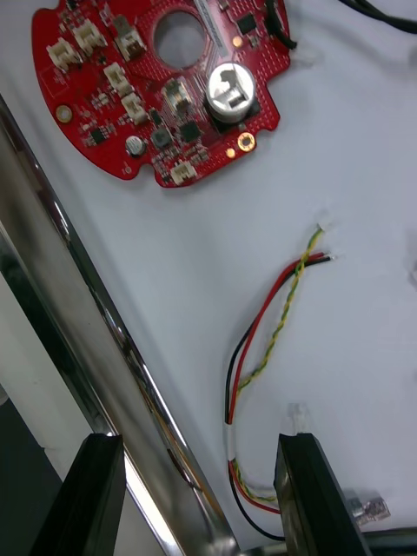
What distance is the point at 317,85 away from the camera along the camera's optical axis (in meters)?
0.121

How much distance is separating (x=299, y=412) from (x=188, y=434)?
2.36 inches

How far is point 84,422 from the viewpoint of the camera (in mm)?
200

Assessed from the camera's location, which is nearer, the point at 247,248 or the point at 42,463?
the point at 247,248

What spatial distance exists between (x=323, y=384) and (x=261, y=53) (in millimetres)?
139

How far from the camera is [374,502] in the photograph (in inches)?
6.82

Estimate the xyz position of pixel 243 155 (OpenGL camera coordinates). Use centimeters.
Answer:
(1.6, 4.6, -12.8)

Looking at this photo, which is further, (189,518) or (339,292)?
(189,518)

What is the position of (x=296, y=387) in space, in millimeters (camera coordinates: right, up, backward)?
(45, -52, -161)

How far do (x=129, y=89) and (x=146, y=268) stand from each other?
2.84 inches

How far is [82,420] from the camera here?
0.657 feet

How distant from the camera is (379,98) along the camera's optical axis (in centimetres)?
11.9

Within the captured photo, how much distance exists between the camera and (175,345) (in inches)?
6.58

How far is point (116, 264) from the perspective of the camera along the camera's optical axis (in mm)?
159

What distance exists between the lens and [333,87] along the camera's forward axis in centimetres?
12.1

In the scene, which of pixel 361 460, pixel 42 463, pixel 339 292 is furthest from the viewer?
pixel 42 463

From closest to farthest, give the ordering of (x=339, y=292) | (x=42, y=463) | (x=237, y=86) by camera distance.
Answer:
1. (x=237, y=86)
2. (x=339, y=292)
3. (x=42, y=463)

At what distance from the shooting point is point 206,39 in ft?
0.391

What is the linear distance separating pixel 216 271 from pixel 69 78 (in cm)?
9.3

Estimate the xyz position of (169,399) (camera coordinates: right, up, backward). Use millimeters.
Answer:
(-16, -63, -178)

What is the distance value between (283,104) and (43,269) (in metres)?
0.116

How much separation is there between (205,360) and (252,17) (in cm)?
14.0

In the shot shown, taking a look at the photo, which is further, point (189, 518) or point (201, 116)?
point (189, 518)
